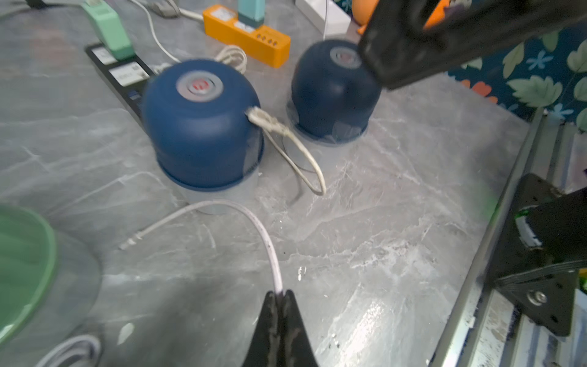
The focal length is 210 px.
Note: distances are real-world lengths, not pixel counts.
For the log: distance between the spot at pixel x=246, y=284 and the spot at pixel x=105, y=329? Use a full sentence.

The straight-line distance between the spot at pixel x=246, y=284 and the spot at pixel x=105, y=329 is 110 millimetres.

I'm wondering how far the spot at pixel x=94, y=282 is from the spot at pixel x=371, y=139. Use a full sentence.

The spot at pixel x=371, y=139 and the spot at pixel x=94, y=282 are 345 millimetres apart.

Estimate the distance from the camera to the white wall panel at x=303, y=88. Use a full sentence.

I can't tell, because I don't see any white wall panel.

